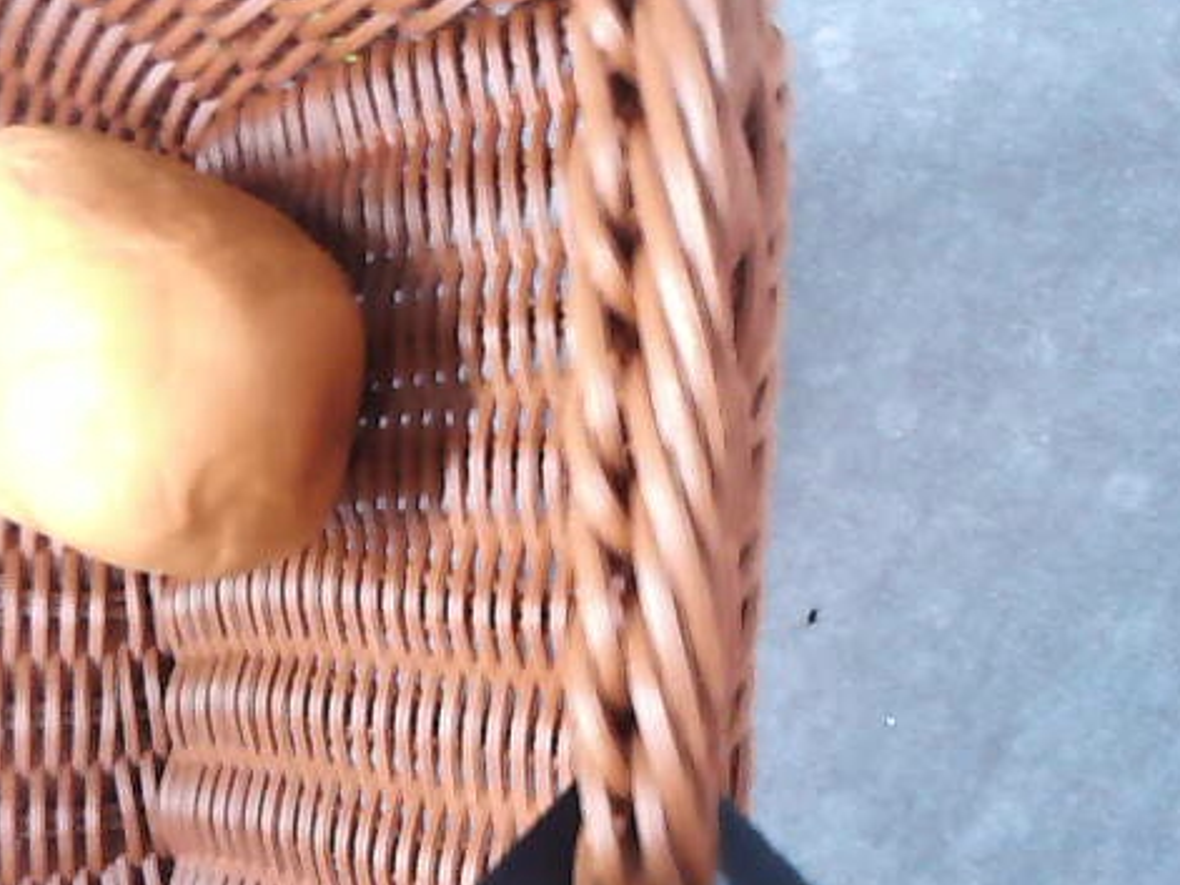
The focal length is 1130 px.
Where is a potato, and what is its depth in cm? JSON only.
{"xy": [124, 352], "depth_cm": 14.4}
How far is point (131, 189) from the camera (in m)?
0.15
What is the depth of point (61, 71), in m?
0.20
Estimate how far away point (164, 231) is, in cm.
15.1
